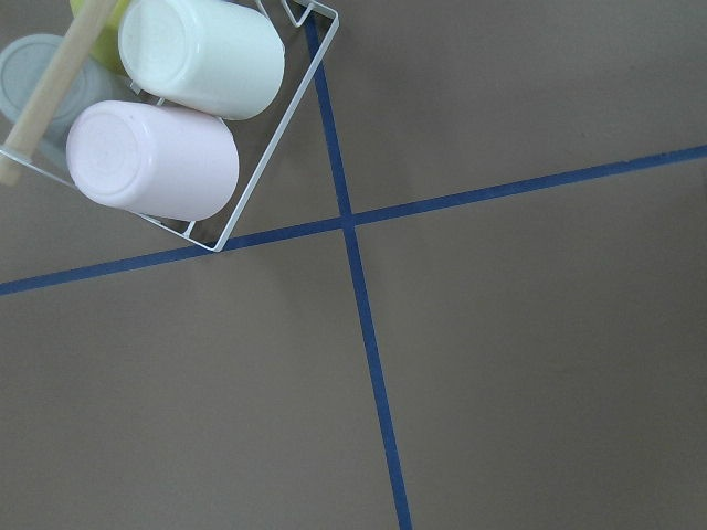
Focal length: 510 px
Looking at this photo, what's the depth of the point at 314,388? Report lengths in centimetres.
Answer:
Looks like 42.3 cm.
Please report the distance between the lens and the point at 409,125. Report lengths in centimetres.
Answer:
43.7 cm.
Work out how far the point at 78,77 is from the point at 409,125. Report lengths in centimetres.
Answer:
About 25.0 cm apart.
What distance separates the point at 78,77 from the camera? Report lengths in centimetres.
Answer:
29.1 cm or so.
